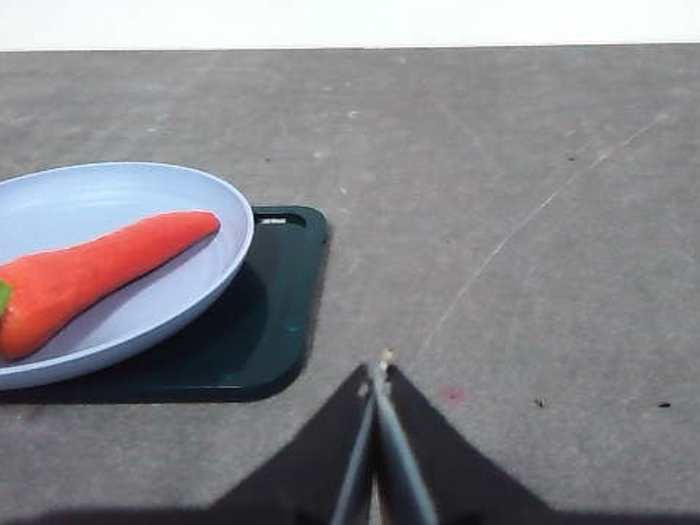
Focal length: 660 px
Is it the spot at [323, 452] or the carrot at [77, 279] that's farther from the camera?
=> carrot at [77, 279]
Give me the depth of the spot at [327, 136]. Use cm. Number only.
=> 53.5
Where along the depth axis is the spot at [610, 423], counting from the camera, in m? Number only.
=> 0.272
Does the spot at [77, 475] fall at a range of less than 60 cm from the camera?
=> yes
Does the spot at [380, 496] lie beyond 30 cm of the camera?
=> no
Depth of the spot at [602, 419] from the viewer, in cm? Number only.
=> 27.5
